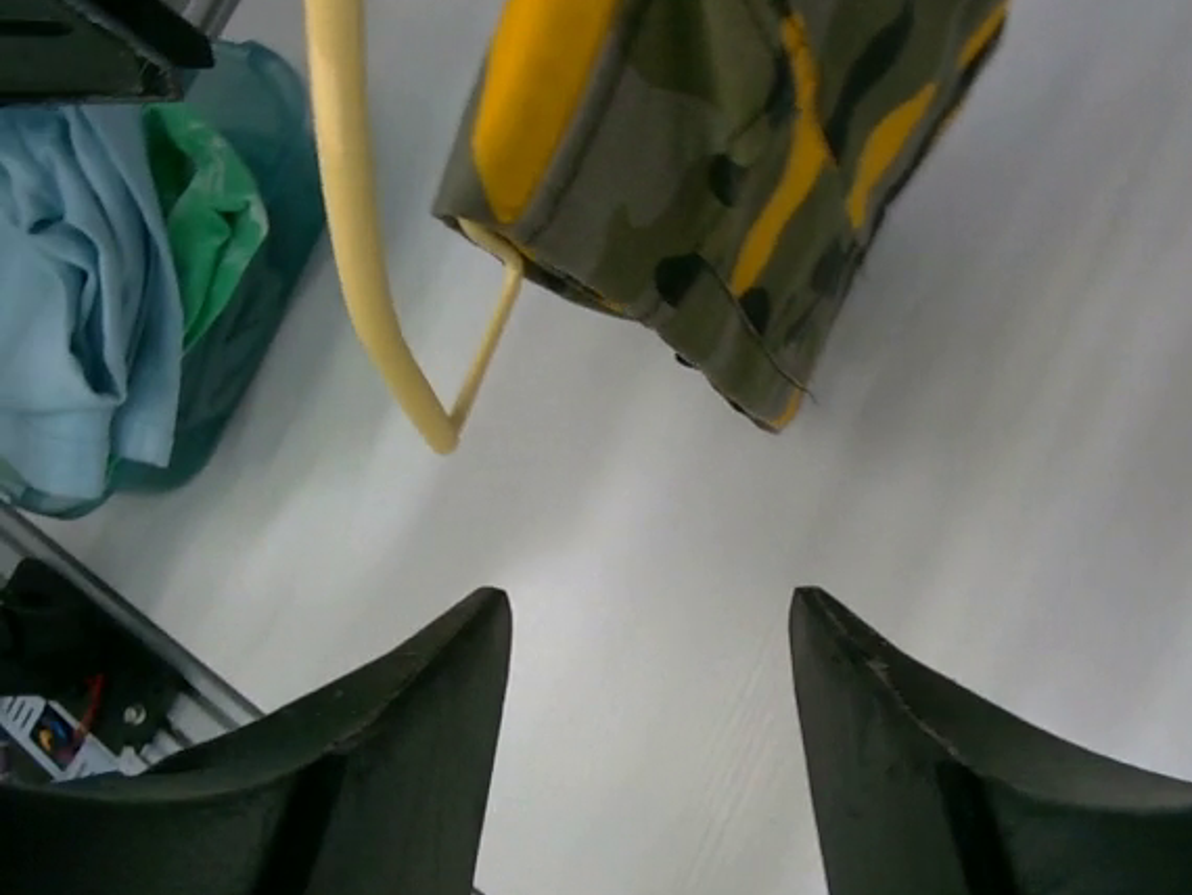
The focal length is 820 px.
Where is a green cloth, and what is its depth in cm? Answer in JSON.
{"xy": [212, 203], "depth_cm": 50.4}
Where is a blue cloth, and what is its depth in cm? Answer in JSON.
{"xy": [90, 304], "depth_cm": 46.0}
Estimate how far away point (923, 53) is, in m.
0.316
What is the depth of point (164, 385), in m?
0.508
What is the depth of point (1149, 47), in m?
0.472
